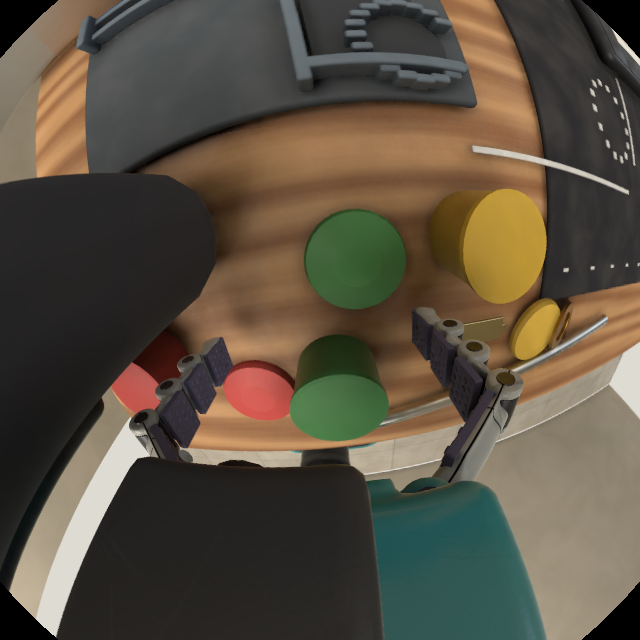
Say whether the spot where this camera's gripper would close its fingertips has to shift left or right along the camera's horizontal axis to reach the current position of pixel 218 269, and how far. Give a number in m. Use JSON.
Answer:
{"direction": "left", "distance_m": 0.068}

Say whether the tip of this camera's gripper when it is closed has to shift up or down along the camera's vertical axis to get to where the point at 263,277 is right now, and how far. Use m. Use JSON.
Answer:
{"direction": "up", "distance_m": 0.040}

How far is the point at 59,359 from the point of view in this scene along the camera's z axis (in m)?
0.033

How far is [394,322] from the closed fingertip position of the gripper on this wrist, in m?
0.063

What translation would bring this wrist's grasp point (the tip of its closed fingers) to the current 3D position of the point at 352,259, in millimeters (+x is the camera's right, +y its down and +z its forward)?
(21, -48, -6)

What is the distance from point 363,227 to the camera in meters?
0.137

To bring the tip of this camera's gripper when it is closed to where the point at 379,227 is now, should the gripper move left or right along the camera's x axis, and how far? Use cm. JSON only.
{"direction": "right", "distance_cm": 3.7}

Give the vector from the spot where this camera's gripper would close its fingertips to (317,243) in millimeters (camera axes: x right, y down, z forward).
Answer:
(0, -57, -7)

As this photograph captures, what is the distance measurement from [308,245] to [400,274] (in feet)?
0.198

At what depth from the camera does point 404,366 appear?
0.636 ft

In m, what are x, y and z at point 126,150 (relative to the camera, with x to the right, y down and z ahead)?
(-0.130, -0.114, 0.103)

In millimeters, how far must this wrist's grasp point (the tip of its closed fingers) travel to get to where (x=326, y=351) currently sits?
15

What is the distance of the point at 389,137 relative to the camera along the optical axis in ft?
0.391

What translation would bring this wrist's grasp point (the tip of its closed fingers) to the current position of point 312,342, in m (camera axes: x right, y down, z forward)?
(-0.004, 0.004, 0.029)

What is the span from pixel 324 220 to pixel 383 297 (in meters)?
0.062

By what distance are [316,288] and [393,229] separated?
0.060m

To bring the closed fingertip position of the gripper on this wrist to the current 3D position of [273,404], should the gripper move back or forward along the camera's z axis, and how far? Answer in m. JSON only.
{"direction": "forward", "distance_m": 0.048}

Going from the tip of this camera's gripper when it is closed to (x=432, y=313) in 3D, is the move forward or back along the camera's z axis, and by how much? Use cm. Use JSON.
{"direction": "back", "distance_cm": 2.0}

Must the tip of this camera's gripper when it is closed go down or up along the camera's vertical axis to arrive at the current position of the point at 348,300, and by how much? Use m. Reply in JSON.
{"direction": "up", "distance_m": 0.024}

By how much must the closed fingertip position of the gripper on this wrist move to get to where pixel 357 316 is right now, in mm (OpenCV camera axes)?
(28, -14, 25)
